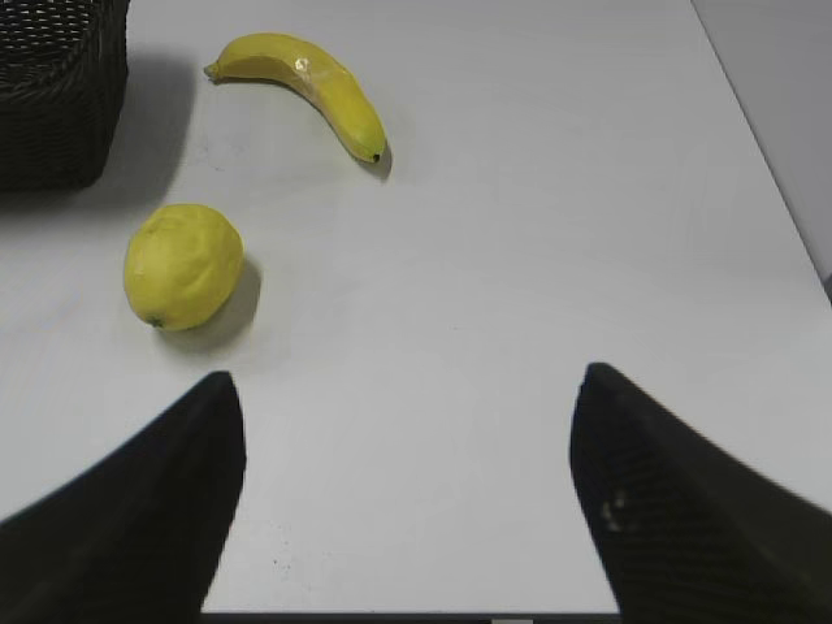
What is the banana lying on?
A white table
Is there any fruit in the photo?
Yes, there is fruit in the photo.
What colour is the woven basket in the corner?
The woven basket is black.
Per the end effector's camera, does it need to go up or down to point at the banana seen at (308, 83)?
Up.
is the banana seen at (308, 83) left of the jaws
Yes.
how far is the lemon seen at (182, 263) in front of gripper along the direction its pointing
(Unit: cm) Round it. Spell it out.
Twenty-four centimetres.
